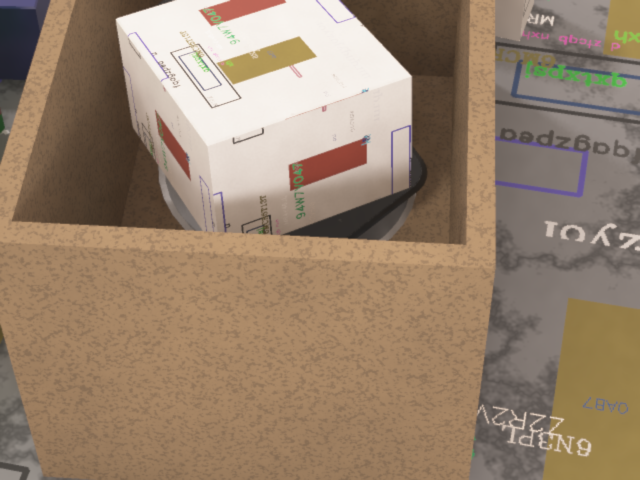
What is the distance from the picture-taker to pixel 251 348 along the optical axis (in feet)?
1.991

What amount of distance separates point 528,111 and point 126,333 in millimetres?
342

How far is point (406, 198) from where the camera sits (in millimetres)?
698

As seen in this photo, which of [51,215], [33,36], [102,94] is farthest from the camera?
[33,36]

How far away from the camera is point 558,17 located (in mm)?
912

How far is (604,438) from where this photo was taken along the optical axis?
0.707 m

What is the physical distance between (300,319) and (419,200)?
0.763ft

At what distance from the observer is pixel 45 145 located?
2.041 ft

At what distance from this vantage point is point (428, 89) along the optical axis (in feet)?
2.839

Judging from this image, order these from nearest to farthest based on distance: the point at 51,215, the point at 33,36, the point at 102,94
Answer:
the point at 51,215, the point at 102,94, the point at 33,36

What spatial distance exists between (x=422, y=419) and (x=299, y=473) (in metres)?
0.074

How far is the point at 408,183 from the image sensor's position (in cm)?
64.4

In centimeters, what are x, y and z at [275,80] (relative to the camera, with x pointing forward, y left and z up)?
(60.5, 1.8, 6.6)

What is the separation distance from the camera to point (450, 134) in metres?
0.841

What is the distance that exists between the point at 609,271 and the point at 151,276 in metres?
0.297

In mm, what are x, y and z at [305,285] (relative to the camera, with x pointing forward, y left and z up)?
(573, 6, -18)

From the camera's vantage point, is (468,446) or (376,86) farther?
(468,446)

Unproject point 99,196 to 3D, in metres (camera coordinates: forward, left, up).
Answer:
(0.737, 0.111, 0.022)

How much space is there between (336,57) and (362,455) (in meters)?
0.180

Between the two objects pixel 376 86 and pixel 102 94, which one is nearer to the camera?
pixel 376 86

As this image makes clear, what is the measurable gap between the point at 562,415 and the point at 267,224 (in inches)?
7.65

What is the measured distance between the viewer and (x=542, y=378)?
731 mm

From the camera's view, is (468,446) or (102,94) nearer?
(468,446)
